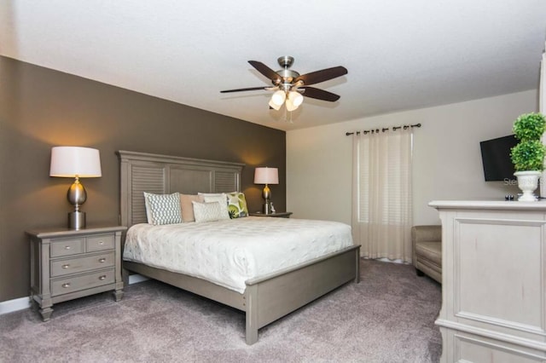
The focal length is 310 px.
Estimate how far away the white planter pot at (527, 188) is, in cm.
174.6
